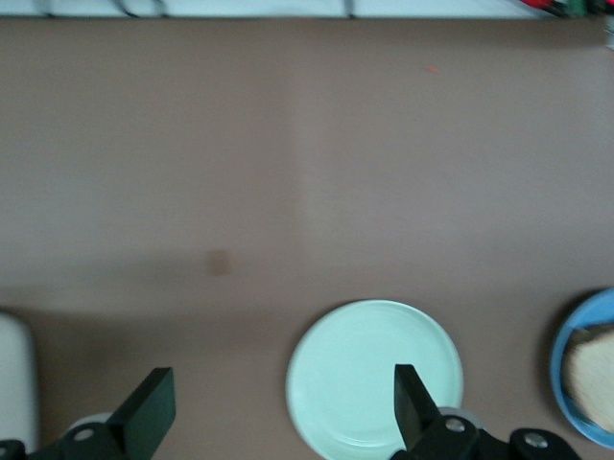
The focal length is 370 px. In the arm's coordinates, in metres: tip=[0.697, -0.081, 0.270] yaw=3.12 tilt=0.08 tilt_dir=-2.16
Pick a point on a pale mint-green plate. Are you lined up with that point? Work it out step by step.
Pale mint-green plate: at (340, 380)
Spot straight below the gripper: (291, 282)
Error right in the picture ≈ 0.055 m
Error up in the picture ≈ -0.119 m
Picture right, in the arm's axes = (cos(yaw), sin(yaw)) = (cos(3.12), sin(3.12)) = (-1.000, 0.022)
Picture up, in the arm's axes = (-sin(yaw), cos(yaw)) = (-0.022, -1.000)
Move = error right × picture right + error up × picture up = 0.055 × (-1.000, 0.022) + (-0.119) × (-0.022, -1.000) = (-0.052, 0.120) m
Target = tip + move = (0.697, -0.081) + (-0.052, 0.120) = (0.645, 0.039) m
Distance to move = √((-0.052)² + 0.120²) = 0.131 m
Lined up (within 0.02 m)? 0.131 ≥ 0.02, so no
